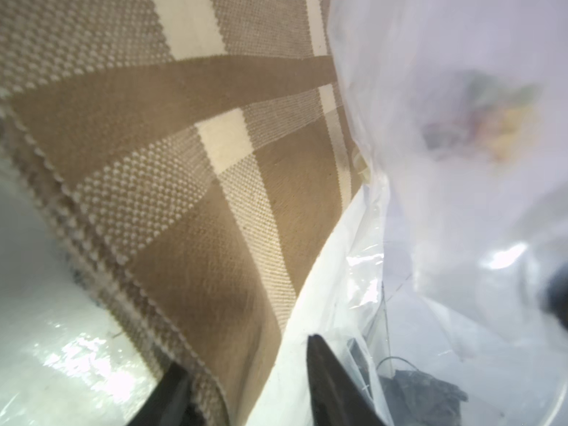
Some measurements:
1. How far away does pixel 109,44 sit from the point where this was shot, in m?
approx. 0.07 m
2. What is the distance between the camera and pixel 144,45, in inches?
approx. 3 in
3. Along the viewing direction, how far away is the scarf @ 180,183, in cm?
approx. 8 cm
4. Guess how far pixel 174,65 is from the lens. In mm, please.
approx. 86 mm
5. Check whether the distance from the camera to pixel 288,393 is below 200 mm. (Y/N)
N
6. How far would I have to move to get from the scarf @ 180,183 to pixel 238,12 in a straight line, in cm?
approx. 9 cm
